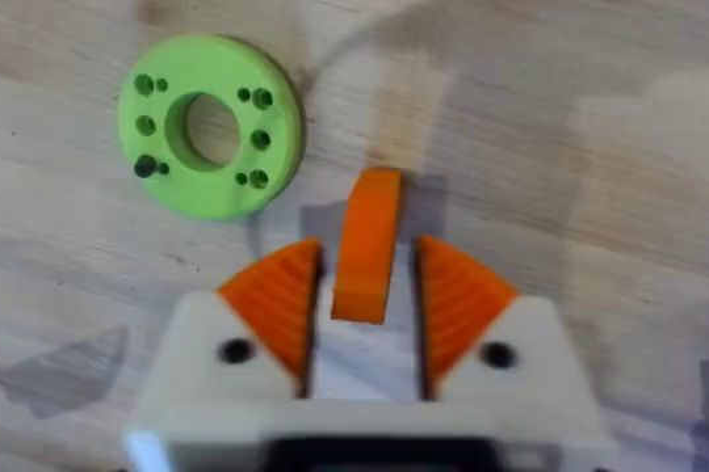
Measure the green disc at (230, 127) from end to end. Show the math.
Actual size ≈ 9.0 cm
Edge pixels: (120, 127), (302, 127)
Apparent size = 302 - 120 = 182 px
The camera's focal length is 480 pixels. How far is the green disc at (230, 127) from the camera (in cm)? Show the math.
Depth = focal length · actual size / apparent size = 480 · 9.0 / 182 = 23.7 cm
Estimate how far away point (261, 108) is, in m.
0.225
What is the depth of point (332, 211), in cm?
25.5
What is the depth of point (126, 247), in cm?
27.8
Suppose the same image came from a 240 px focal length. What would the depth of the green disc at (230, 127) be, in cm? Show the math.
Depth = focal length · actual size / apparent size = 240 · 9.0 / 182 = 11.9 cm
